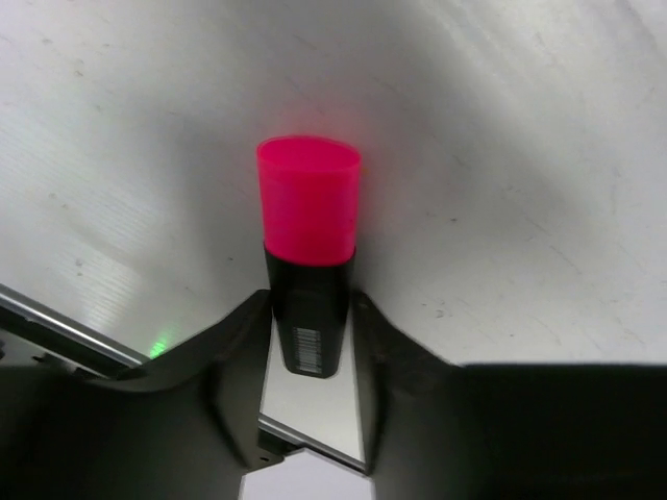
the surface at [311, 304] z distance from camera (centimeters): 13
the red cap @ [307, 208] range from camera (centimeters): 10
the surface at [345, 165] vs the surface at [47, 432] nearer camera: surface at [47, 432]
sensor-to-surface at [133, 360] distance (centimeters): 21
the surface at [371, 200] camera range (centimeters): 12
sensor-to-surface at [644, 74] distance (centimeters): 8
